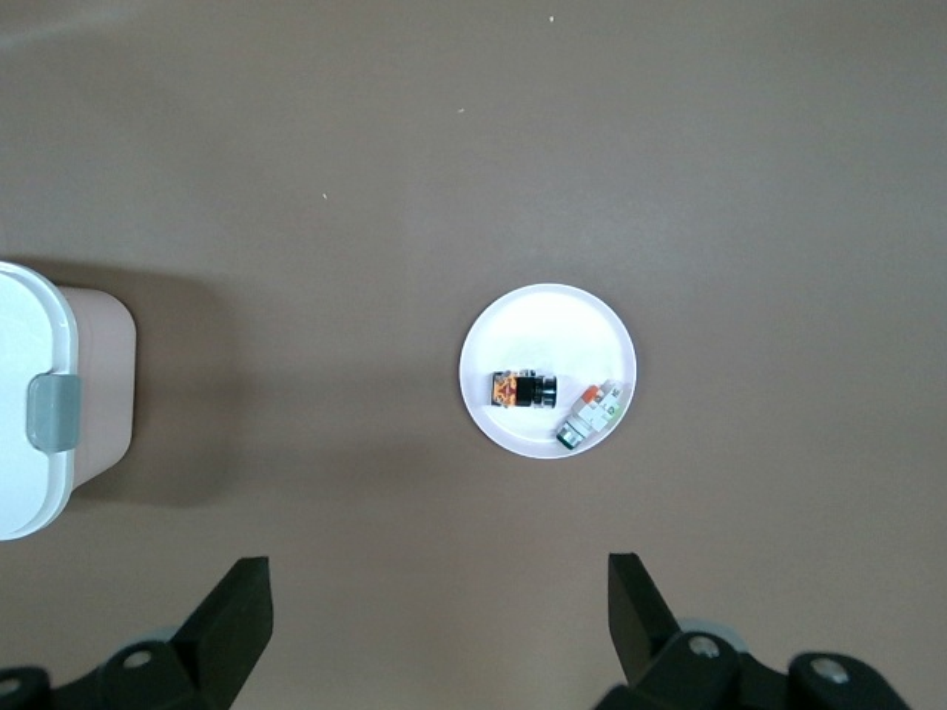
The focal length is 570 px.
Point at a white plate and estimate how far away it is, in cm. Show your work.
Pixel: (548, 318)
Opposite edges: (459, 371), (635, 371)
Apparent size = 635 − 459 = 176 px
Physical size ≈ 18.5 cm
Distance = focal length × physical size ÷ apparent size = 570 × 18.5 ÷ 176 = 59.9 cm
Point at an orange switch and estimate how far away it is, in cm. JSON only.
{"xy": [521, 389], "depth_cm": 59.0}
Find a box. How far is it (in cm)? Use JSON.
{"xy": [39, 400], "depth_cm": 47.0}
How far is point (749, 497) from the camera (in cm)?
62.6
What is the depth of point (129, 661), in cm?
10.2
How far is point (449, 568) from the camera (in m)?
0.641
